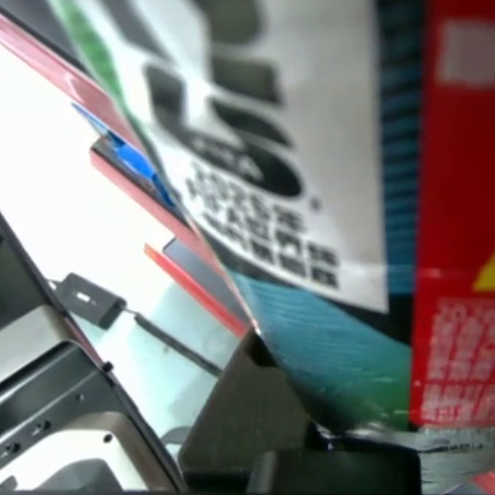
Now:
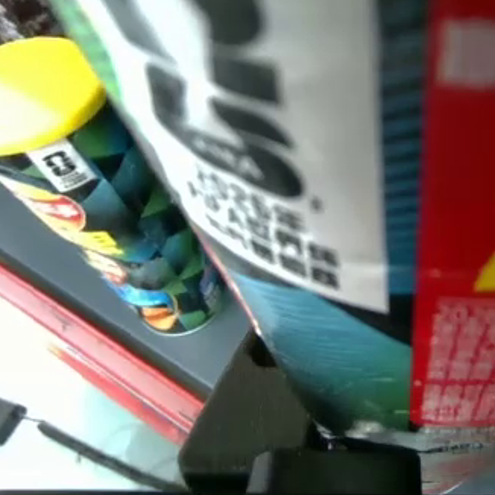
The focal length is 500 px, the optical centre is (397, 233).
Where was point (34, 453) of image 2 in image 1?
[130, 339]
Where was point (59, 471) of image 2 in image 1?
[150, 358]
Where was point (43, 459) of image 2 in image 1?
[137, 345]
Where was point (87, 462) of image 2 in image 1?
[173, 352]
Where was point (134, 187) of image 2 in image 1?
out of view
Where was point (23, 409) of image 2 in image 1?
[124, 302]
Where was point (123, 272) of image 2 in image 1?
hidden
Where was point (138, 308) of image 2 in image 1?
hidden
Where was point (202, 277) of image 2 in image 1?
hidden
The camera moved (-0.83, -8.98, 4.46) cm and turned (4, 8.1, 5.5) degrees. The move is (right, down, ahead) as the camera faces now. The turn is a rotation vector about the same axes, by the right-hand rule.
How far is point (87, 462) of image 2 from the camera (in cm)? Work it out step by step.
In image 1: (173, 352)
Lens distortion: small
Without the rotation = (173, 352) rotated by (-4, -8.1, -5.5) degrees = (92, 427)
Shift in y = 427 - 462 = -35 px
Pixels from centre = 427 - 233 = 194 px
Depth = (focal length * move down - pixels from centre * move ahead) / shift = (500 * (-8.98) - 194 * 4.46) / (-35) = (-4490 - 865.24) / (-35) = -5355.24 / (-35) = 153.0 cm
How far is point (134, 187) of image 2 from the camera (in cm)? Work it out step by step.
In image 1: out of view, so can't triangulate
Depth: about 25.3 cm
